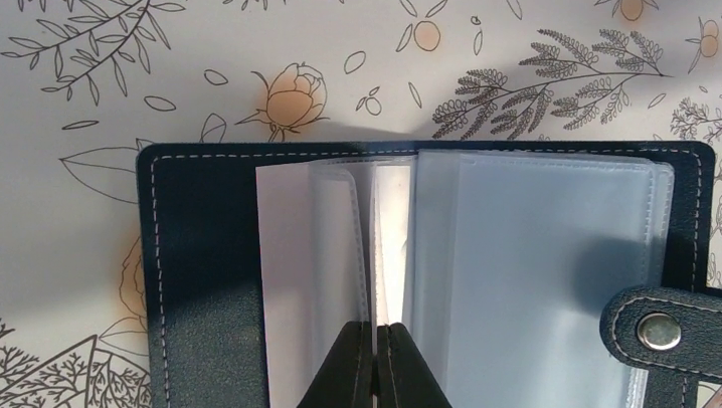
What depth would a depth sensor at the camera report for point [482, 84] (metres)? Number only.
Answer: 0.142
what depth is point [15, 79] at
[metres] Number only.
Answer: 0.100
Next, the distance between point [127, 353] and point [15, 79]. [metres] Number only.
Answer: 0.073
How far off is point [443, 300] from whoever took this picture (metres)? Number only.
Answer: 0.132
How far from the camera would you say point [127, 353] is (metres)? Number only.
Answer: 0.117
